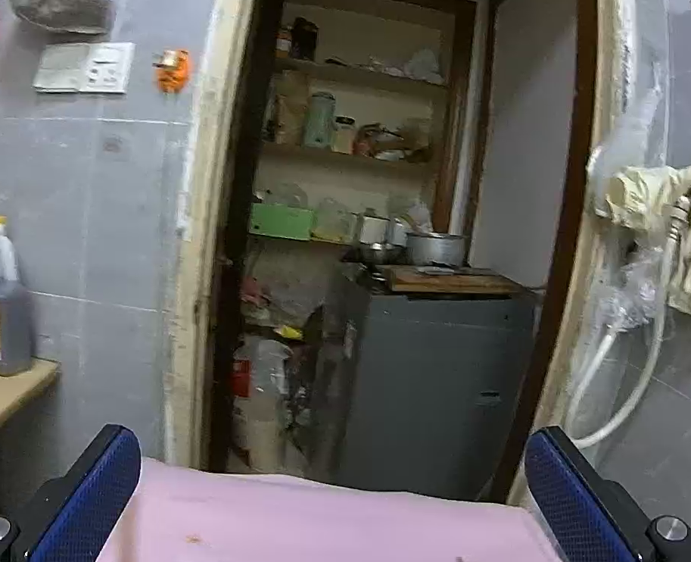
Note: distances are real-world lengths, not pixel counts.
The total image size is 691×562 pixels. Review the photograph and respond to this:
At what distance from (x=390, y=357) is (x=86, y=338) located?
28.10 inches

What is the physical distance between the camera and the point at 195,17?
631mm

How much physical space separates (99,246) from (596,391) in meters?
0.95

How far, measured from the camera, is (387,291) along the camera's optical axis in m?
1.16

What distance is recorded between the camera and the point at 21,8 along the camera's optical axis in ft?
1.64

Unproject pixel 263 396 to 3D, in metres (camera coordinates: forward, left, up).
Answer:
(1.656, 0.299, -0.423)

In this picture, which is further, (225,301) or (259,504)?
(225,301)

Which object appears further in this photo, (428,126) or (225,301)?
(428,126)

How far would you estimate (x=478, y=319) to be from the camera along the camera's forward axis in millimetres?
1180

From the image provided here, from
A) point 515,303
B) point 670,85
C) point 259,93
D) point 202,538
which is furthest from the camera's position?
point 259,93

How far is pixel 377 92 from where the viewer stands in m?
2.01

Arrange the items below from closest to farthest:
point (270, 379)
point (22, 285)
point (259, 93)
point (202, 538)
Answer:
point (202, 538) < point (22, 285) < point (259, 93) < point (270, 379)

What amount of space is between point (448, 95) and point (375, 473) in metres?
1.57

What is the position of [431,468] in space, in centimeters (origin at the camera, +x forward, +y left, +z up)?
(123.4, -24.5, -53.0)

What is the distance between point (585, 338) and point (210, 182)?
0.73 meters

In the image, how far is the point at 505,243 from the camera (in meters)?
1.51

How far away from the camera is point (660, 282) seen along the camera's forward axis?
624mm

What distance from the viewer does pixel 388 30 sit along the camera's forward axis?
1.96 m

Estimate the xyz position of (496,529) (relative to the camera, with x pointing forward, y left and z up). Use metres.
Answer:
(0.473, -0.180, -0.291)

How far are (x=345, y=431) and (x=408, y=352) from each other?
26.3cm

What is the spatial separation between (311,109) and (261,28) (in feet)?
1.76

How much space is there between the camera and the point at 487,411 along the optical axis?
1.24m

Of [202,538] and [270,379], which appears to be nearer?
[202,538]
